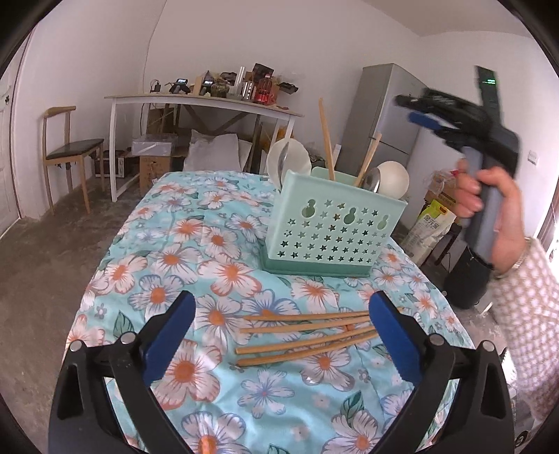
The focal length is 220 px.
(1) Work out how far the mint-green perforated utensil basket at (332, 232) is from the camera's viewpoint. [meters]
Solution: The z-distance from the camera to the mint-green perforated utensil basket at (332, 232) is 0.280 meters.
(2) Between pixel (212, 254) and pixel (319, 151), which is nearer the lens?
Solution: Depth-wise, of pixel (319, 151) and pixel (212, 254), the nearer is pixel (212, 254).
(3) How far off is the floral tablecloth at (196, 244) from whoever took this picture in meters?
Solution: The image puts the floral tablecloth at (196, 244) at a depth of 0.267 meters.
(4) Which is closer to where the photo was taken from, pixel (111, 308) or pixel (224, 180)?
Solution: Looking at pixel (111, 308) and pixel (224, 180), what sits nearer the lens is pixel (111, 308).
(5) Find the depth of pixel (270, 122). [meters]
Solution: The z-distance from the camera to pixel (270, 122) is 2.078 meters.
